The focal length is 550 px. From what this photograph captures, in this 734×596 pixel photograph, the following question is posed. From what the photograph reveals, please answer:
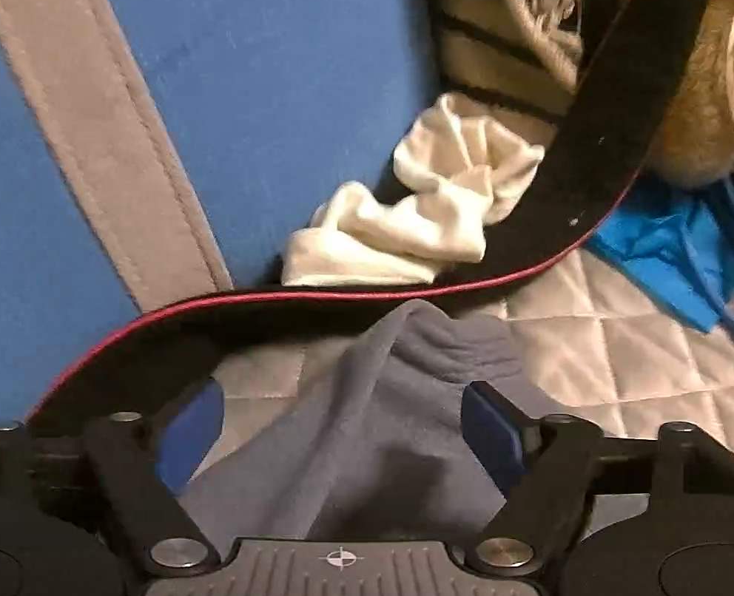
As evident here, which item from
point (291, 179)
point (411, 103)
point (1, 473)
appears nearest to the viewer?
point (1, 473)

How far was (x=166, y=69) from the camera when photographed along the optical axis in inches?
8.99

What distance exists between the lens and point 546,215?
31.2 cm

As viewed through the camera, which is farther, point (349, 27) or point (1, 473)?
point (349, 27)

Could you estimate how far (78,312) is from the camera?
22.5 cm

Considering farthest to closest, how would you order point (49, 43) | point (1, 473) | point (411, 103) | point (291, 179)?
1. point (411, 103)
2. point (291, 179)
3. point (49, 43)
4. point (1, 473)

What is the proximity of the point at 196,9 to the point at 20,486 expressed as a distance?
0.762ft

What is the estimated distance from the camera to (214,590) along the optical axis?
55 mm

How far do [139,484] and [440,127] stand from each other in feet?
0.984

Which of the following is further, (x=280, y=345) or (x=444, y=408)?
(x=280, y=345)

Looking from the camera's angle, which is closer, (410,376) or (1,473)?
(1,473)

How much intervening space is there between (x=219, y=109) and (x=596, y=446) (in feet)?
0.735

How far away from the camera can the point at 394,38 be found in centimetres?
30.9

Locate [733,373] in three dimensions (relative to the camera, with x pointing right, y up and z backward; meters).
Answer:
(0.200, -0.044, -0.253)

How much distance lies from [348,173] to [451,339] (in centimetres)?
11.1

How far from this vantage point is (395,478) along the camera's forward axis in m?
0.226

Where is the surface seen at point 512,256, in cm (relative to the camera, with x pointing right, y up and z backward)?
(8.3, 2.3, -31.1)

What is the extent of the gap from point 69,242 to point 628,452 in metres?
0.224

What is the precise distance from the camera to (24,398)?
0.707 feet

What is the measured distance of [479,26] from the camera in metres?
0.307

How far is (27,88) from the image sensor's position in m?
0.192

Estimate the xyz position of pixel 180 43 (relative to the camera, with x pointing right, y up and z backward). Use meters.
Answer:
(-0.087, 0.119, -0.230)

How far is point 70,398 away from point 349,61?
0.230 meters
